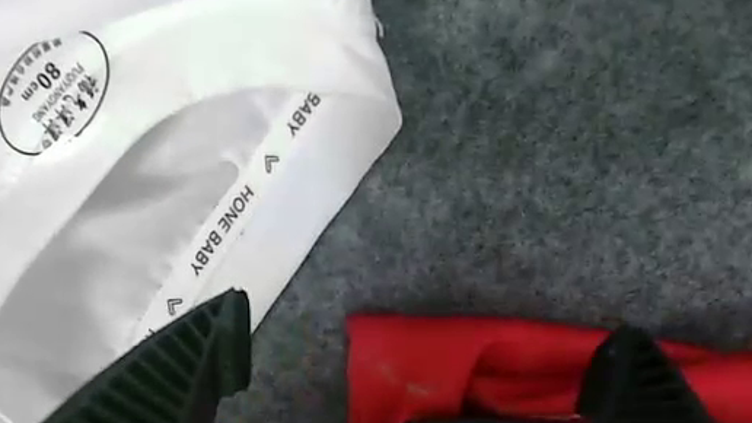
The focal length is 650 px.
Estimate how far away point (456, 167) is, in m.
0.176
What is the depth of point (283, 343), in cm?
19.5
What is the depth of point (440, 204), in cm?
18.0
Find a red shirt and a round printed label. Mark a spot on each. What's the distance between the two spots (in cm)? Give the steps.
Red shirt: pixel (464, 368), depth ~ 17.5 cm
Round printed label: pixel (53, 94), depth ~ 16.4 cm
Difference across the image ~ 12.7 cm
Depth difference = 17.5 - 16.4 = 1.1 cm
Straight-line distance = sqrt(difference across the image**2 + depth difference**2) = sqrt(12.7**2 + 1.1**2) = 12.7 cm
